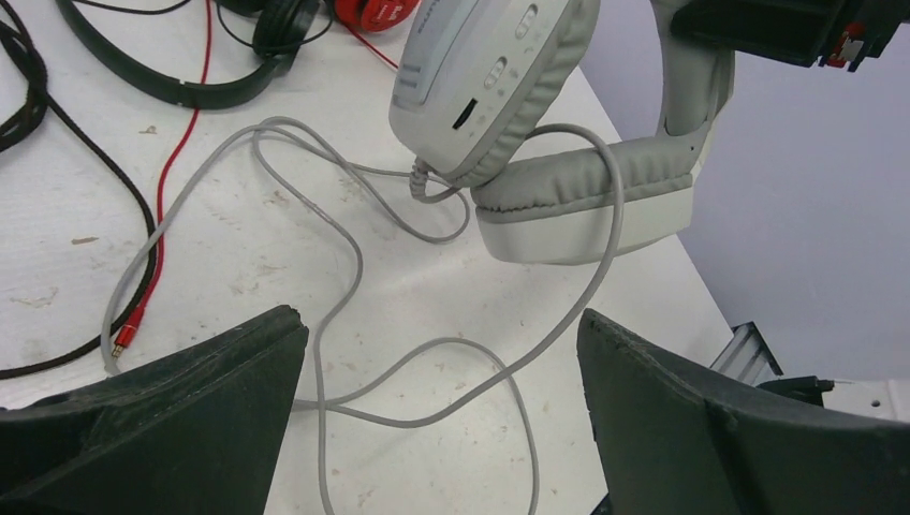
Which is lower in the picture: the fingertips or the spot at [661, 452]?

the spot at [661, 452]

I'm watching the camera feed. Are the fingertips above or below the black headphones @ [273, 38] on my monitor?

below

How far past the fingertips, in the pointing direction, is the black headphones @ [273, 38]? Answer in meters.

0.283 meters

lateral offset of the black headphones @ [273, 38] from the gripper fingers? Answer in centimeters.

13.9 centimeters left

